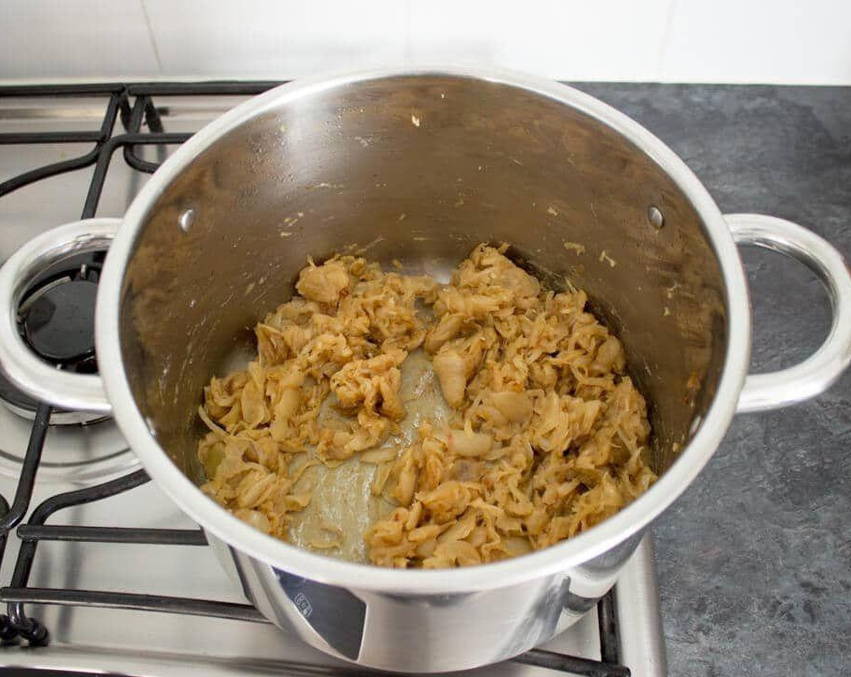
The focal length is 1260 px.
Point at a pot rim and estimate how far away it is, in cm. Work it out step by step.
Position in the image: (427, 577)
Endpoints: (106, 373), (749, 352)
Size in pixels = √((749 − 106)² + (373 − 352)²) = 643 px
Real size ≈ 27.0 cm
Depth = focal length × real size / size in pixels = 1260 × 27.0 / 643 = 52.9 cm
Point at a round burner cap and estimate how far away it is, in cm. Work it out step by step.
Position in the image: (62, 322)
Endpoints: (49, 361), (78, 278)
Size in pixels = √((78 − 49)² + (361 − 278)²) = 88 px
Real size ≈ 4.6 cm
Depth = focal length × real size / size in pixels = 1260 × 4.6 / 88 = 65.9 cm
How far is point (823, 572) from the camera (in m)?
0.64
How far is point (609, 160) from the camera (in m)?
0.65
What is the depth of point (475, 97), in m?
0.66
